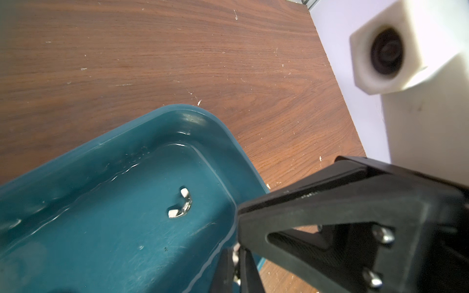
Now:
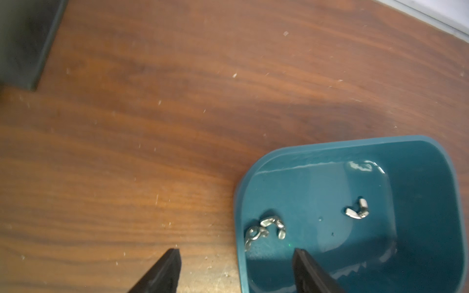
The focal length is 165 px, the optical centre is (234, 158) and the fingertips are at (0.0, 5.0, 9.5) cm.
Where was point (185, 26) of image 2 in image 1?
out of view
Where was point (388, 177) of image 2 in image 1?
[198, 151]
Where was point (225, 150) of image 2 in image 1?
out of view
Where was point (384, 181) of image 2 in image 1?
[200, 156]
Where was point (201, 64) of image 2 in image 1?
out of view
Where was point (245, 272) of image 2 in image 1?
out of view
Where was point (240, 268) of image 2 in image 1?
out of view
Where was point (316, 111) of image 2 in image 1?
[62, 124]
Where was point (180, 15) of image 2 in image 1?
out of view
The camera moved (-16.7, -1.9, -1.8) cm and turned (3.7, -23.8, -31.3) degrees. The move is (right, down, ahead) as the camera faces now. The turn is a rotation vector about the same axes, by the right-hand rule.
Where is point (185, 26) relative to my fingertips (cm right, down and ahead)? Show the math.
Match in image 1: out of view, so can't triangulate
Depth by eye: about 19.3 cm
Right of the camera: about -5.8 cm
Down from the camera: about -14.5 cm
Offset = (right, down, depth) - fingertips = (-5.8, -14.5, 19.3) - (0.0, 5.0, 9.5) = (-5.8, -19.5, 9.8) cm
Between the fingers? no
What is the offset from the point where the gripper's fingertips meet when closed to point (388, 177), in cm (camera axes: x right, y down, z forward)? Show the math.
Match in image 1: (198, 151)
Lens distortion: small
Without the rotation = (198, 151) rotated by (-3.7, 23.8, 31.3) degrees = (270, 162)
Disparity in x = 270 - 388 = -118 px
Pixels from centre = 270 - 234 = 36 px
Depth = (focal length * move right - pixels from centre * move ahead) / disparity = (165 * (-16.7) - 36 * (-1.8)) / (-118) = (-2755.5 - (-64.8)) / (-118) = -2690.7 / (-118) = 22.8 cm
Right of the camera: about 21.3 cm
Down from the camera: about 2.4 cm
Offset = (right, down, depth) - fingertips = (21.3, 2.4, 22.8) - (0.0, 5.0, 9.5) = (21.3, -2.6, 13.3) cm
Between the fingers? no
